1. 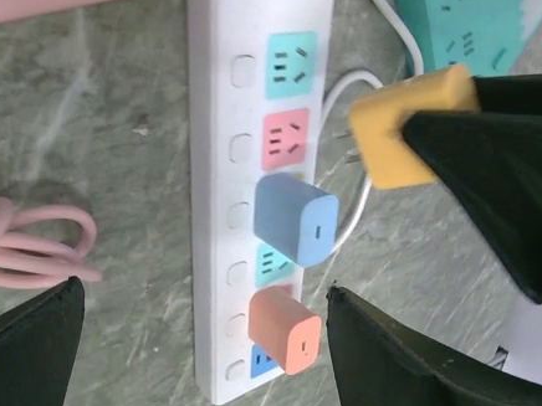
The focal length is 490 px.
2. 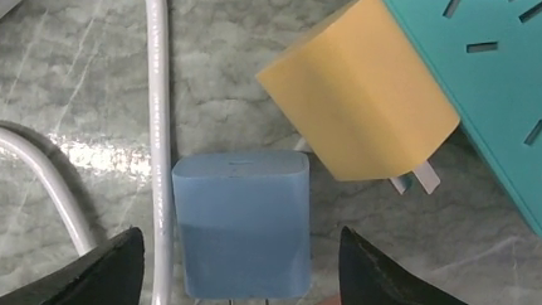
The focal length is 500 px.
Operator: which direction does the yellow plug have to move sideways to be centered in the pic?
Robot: Left.
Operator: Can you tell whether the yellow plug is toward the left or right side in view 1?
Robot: Right.
